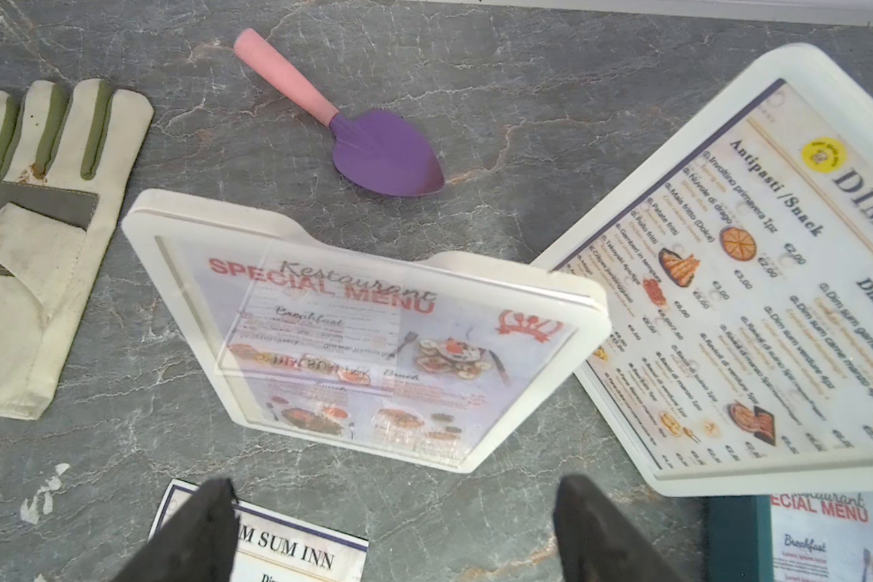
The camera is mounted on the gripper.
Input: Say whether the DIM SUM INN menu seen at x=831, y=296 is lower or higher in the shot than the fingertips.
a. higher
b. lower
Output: a
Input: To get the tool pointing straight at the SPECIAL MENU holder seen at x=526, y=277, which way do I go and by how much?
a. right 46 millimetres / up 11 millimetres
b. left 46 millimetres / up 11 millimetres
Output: a
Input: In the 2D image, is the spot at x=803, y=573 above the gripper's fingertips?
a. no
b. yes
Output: a
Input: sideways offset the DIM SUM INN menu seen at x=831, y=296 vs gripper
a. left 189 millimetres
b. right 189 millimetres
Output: b
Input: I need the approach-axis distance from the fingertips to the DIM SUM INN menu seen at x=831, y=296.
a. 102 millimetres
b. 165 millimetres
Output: a
